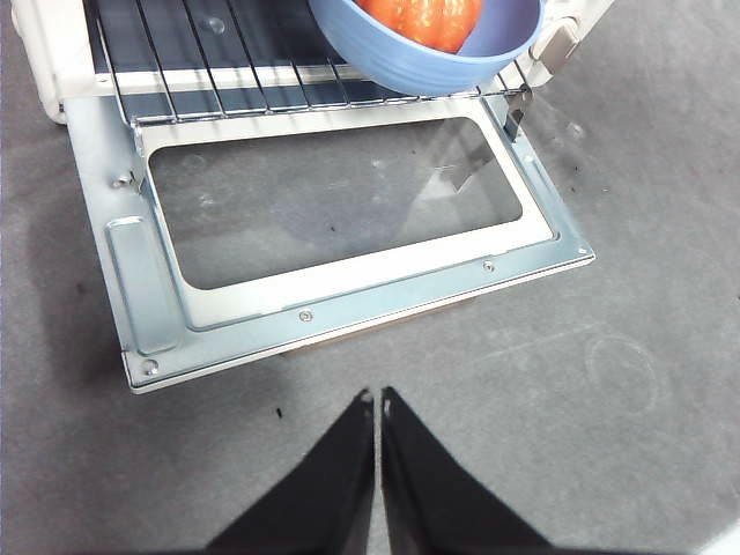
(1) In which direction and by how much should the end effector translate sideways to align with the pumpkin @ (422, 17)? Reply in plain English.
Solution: Roughly 0.021m to the right.
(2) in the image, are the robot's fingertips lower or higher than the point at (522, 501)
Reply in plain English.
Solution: In the image, the robot's fingertips appear higher than the point at (522, 501).
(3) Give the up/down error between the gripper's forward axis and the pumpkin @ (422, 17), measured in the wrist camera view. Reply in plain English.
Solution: A correction of 0.101m up.
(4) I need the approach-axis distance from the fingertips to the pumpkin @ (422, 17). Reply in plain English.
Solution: The pumpkin @ (422, 17): 0.194m.
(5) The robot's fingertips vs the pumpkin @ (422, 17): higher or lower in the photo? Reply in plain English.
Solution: In the photo, the robot's fingertips appear lower than the pumpkin @ (422, 17).
